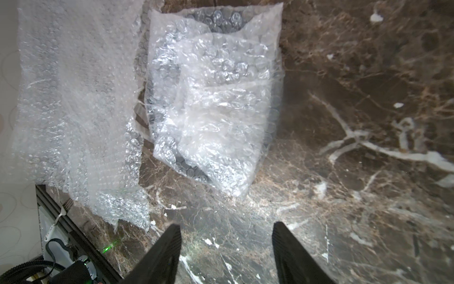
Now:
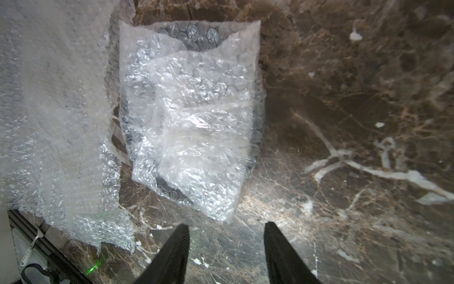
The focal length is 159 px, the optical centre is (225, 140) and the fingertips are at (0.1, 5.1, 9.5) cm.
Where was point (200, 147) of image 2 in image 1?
[220, 123]
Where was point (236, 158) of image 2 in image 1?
[253, 135]
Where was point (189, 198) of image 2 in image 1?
[206, 173]
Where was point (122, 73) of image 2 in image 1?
[150, 57]
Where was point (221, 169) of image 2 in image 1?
[238, 145]
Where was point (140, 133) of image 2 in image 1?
[163, 114]
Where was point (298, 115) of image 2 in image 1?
[315, 97]
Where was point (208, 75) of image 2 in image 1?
[231, 56]
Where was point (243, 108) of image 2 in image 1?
[262, 87]
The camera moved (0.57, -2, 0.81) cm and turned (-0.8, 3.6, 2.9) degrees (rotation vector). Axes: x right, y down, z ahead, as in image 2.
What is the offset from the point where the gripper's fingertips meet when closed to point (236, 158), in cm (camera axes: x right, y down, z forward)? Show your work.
In image 1: (253, 135)
Lens distortion: small
Without the rotation = (253, 135) rotated by (0.8, -3.6, -2.9) degrees = (242, 132)
Shift in y = 132 - 158 = -26 px
Pixels from centre = 132 - 140 = -8 px
Depth = (focal length * move down - pixels from centre * move ahead) / shift = (159 * (-2) - (-8) * 0.81) / (-26) = (-318 - (-6.48)) / (-26) = -311.52 / (-26) = 12.0 cm
Right of the camera ~ 0.8 cm
Down from the camera ~ 1.2 cm
From the fingertips = (right, down, depth) - fingertips = (0.8, 1.2, 12.0) - (0.1, 5.1, 9.5) = (0.7, -3.9, 2.5) cm
Between the fingers? no
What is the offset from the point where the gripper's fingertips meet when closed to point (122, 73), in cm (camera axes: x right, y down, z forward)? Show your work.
In image 1: (150, 57)
Lens distortion: small
Without the rotation = (150, 57) rotated by (0.8, -3.6, -2.9) degrees = (132, 56)
Shift in y = 56 - 73 = -17 px
Pixels from centre = 56 - 140 = -84 px
Depth = (focal length * move down - pixels from centre * move ahead) / shift = (159 * (-2) - (-84) * 0.81) / (-17) = (-318 - (-68.04)) / (-17) = -249.96 / (-17) = 14.7 cm
Right of the camera ~ -9.6 cm
Down from the camera ~ -5.8 cm
From the fingertips = (right, down, depth) - fingertips = (-9.6, -5.8, 14.7) - (0.1, 5.1, 9.5) = (-9.7, -10.9, 5.2) cm
Between the fingers? no
